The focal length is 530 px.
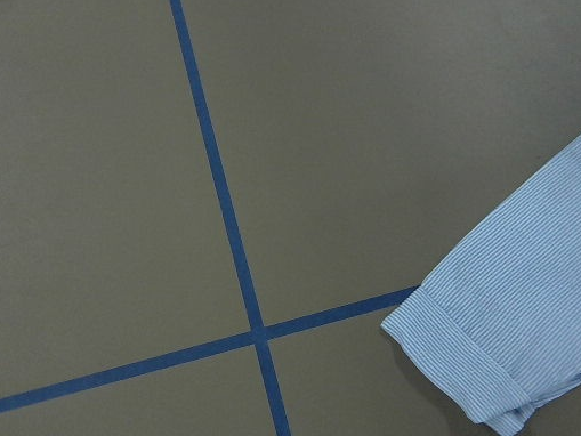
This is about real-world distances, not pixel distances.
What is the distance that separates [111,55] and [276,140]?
0.17 m

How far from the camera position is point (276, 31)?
1.569 feet

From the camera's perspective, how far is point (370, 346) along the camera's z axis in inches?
15.57

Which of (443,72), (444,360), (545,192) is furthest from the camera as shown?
(443,72)

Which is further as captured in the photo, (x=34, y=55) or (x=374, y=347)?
(x=34, y=55)

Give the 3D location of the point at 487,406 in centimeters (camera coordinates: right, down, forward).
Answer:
(13.7, 13.1, 36.8)

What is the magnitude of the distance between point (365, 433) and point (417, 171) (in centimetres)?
20.6

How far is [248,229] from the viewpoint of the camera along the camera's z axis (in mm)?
423

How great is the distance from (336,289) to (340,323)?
1.03 inches

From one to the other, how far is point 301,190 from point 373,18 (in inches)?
6.96

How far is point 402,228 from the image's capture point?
42.2 cm

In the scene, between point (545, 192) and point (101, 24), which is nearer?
point (545, 192)

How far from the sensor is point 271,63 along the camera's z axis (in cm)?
46.8

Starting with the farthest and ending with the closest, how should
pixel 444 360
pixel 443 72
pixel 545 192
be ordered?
pixel 443 72, pixel 545 192, pixel 444 360

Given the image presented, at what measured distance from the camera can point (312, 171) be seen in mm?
437

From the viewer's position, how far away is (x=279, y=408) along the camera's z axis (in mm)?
383

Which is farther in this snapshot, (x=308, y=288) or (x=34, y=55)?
(x=34, y=55)

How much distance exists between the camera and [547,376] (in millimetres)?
382

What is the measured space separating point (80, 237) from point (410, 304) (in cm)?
26.3

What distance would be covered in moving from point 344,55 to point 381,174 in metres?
0.12

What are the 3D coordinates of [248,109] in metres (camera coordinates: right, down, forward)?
(-0.036, -0.094, 0.455)

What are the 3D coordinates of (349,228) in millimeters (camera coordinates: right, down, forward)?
(47, 9, 423)

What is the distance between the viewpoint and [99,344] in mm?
398
